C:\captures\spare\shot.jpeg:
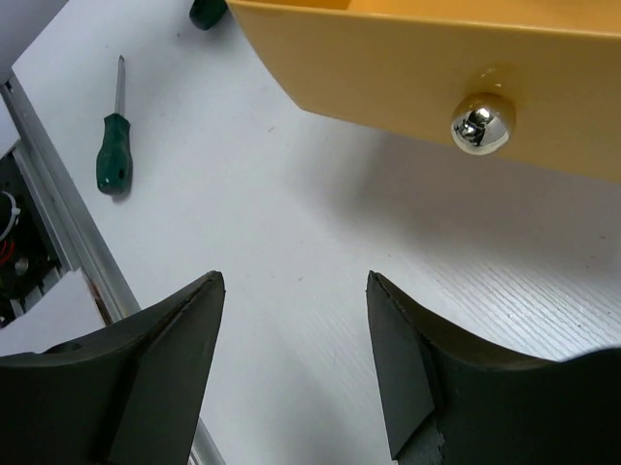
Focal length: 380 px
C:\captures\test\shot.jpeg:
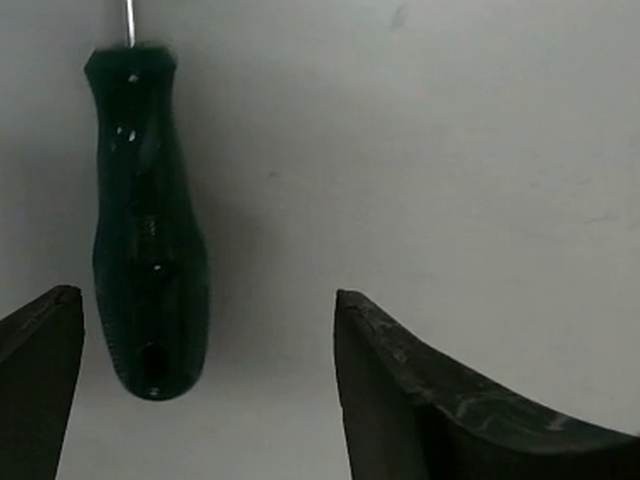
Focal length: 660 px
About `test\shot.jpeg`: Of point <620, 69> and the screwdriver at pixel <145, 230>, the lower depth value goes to the screwdriver at pixel <145, 230>.
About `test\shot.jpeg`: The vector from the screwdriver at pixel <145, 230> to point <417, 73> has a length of 8.5 centimeters.
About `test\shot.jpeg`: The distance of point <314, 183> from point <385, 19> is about 4.9 centimeters.
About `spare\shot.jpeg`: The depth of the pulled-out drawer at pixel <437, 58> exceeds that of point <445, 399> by 6.6 centimeters.
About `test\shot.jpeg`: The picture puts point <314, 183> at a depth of 19.3 centimeters.
